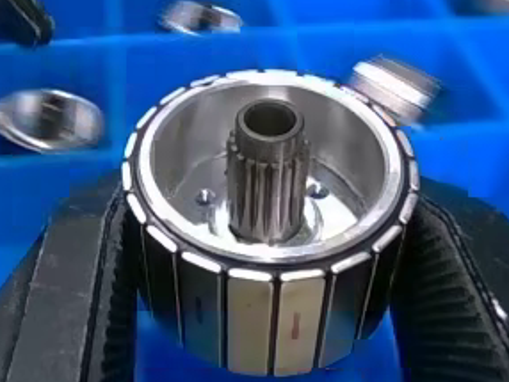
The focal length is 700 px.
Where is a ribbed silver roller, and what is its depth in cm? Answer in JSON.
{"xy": [267, 210], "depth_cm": 8.1}
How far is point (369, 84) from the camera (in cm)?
19.8
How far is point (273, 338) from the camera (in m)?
0.08
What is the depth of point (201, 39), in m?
0.20
